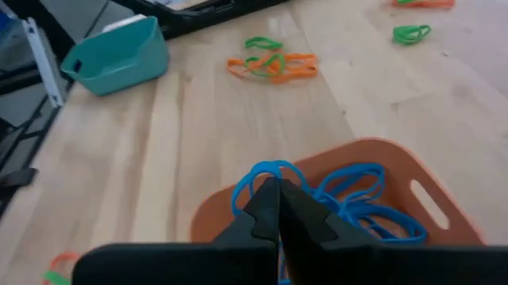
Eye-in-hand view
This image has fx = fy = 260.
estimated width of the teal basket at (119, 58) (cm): 14.8
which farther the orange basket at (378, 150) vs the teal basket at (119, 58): teal basket
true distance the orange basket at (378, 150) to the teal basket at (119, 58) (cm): 47.3
